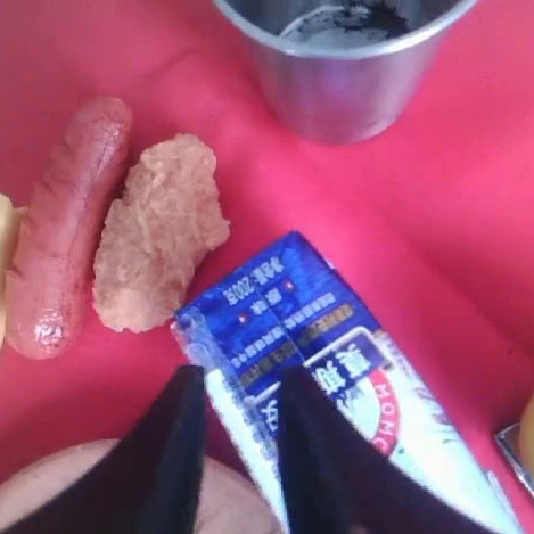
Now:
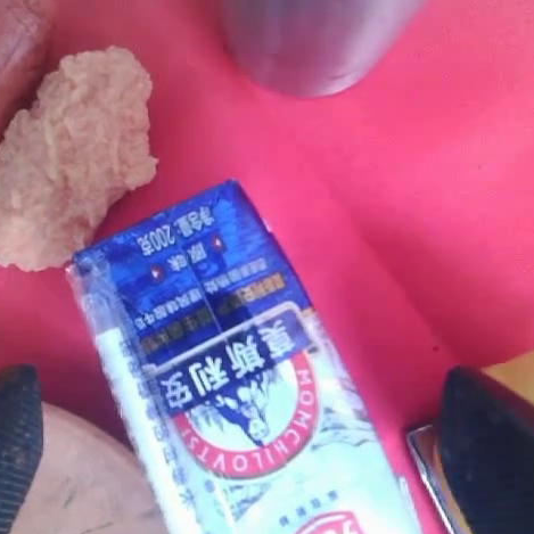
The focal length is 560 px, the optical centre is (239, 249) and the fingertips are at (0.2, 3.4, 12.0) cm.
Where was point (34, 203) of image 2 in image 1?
[136, 274]
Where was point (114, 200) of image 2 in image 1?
[199, 262]
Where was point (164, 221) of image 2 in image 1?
[243, 274]
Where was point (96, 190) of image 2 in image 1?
[183, 256]
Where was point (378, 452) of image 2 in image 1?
[461, 449]
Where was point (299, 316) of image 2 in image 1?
[371, 338]
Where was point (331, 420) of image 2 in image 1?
[413, 426]
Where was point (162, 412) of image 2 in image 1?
[265, 436]
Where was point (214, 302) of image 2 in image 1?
[294, 336]
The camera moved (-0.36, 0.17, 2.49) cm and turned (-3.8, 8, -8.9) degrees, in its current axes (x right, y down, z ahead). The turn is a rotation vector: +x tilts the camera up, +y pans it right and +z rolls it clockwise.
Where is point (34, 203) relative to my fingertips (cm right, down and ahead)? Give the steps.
Same point in image 1: (136, 274)
Lens distortion: small, but the parallax is too slight for a reliable depth
Depth ≈ 15.5 cm
Right of the camera = (x - centre x) × depth / focal length = (34 - 239) × 15.5 / 560 = -5.7 cm
Down from the camera = (y - centre y) × depth / focal length = (203 - 249) × 15.5 / 560 = -1.3 cm
From the fingertips = (right, down, depth) - fingertips = (-5.7, -1.3, 15.5) - (0.2, 3.4, 12.0) = (-5.9, -4.7, 3.5) cm
Between the fingers? no
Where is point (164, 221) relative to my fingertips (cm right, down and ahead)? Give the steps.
Same point in image 1: (243, 274)
Lens distortion: small
Without the rotation = (243, 274) rotated by (3.8, -8, 8.9) degrees = (164, 231)
Disparity in y = 231 - 221 = 10 px
Pixels from centre = 231 - 249 = -18 px
Depth = (focal length × move down - pixels from centre × move ahead) / disparity = (560 × 0.17 - (-18) × 2.49) / 10 = (95.2 - (-44.82)) / 10 = 140.02 / 10 = 14.0 cm
Right of the camera = (x - centre x) × depth / focal length = (164 - 239) × 14.0 / 560 = -1.9 cm
Down from the camera = (y - centre y) × depth / focal length = (221 - 249) × 14.0 / 560 = -0.7 cm
From the fingertips = (right, down, depth) - fingertips = (-1.9, -0.7, 14.0) - (0.2, 3.4, 12.0) = (-2.1, -4.1, 2.0) cm
Between the fingers? no
